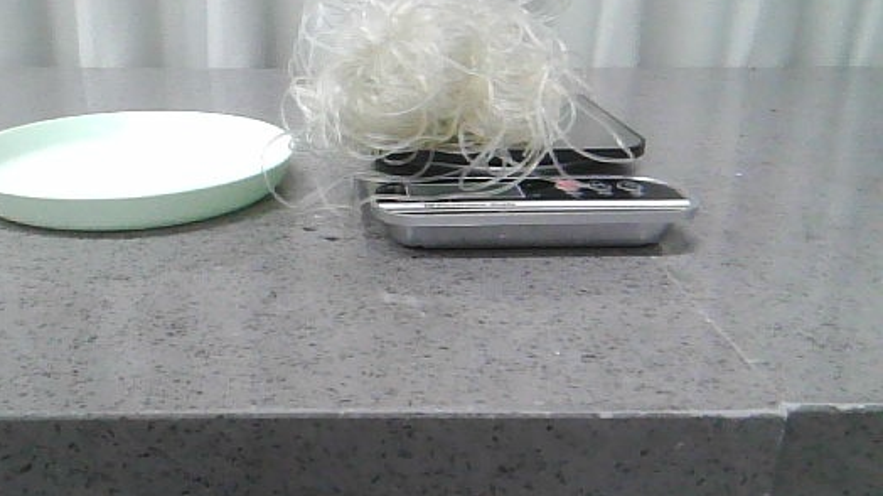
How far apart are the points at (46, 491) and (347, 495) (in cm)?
9.7
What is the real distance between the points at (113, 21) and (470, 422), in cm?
70.9
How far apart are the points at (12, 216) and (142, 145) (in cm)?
16.0
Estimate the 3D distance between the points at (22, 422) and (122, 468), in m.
0.034
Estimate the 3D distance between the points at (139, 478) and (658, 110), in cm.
83.4
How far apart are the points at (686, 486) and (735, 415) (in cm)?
2.8
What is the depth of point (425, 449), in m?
0.261
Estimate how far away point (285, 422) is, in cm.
25.9
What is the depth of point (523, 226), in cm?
36.1
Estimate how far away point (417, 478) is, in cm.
26.5
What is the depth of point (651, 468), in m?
0.264
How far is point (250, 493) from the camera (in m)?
0.268
